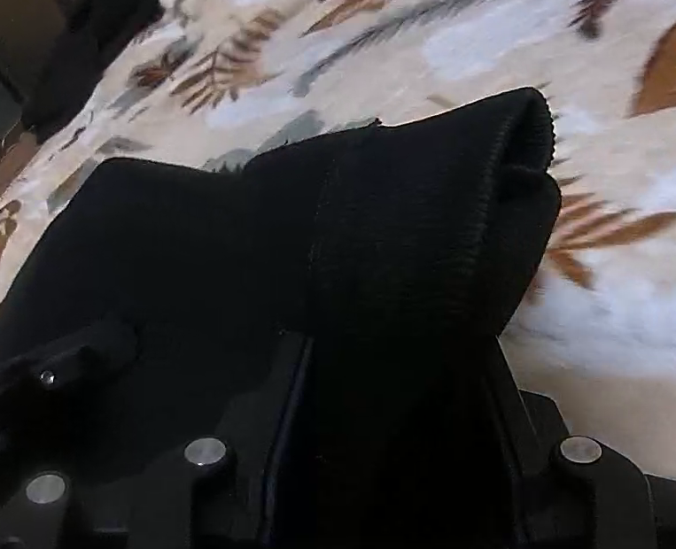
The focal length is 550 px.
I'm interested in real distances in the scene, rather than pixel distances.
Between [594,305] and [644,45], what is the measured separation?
18.7cm

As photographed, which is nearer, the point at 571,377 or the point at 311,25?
the point at 571,377

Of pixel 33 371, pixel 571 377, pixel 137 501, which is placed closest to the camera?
pixel 137 501

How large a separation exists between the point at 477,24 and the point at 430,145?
0.980ft

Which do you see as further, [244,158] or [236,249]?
[244,158]

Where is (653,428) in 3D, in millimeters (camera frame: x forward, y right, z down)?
(161, 107, 57)

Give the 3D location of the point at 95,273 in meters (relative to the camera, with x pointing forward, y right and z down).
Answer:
(0.194, -0.093, 0.002)

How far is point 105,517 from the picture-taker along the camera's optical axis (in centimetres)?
7.4

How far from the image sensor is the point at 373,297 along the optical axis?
118 mm

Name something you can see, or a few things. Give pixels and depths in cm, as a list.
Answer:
- ribbed waistband [429,219]: 11.7 cm

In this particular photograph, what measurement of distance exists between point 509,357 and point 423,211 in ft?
0.364

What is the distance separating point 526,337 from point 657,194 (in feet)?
0.297

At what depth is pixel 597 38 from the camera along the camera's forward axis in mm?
295

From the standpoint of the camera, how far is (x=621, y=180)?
8.92 inches

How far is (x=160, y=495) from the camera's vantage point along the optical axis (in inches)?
2.83

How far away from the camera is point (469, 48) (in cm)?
35.4

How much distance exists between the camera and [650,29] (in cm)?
27.7

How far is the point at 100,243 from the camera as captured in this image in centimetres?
19.9
